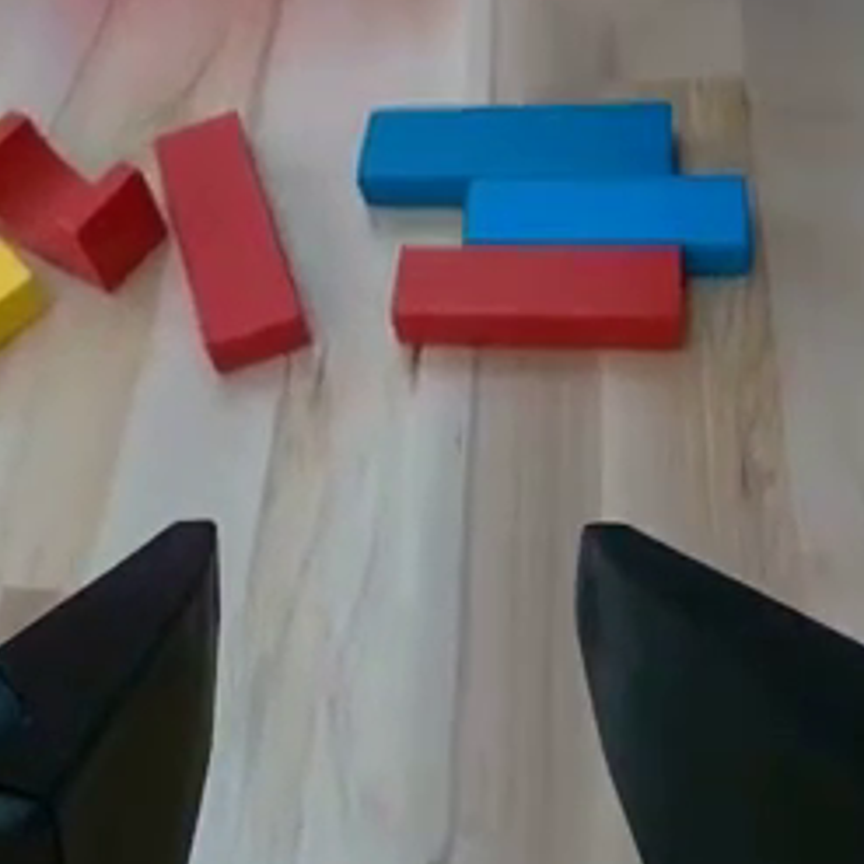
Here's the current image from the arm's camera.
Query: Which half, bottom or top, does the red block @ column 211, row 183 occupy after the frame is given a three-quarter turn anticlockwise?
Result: top
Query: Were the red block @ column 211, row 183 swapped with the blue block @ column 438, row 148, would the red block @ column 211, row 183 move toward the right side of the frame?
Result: yes
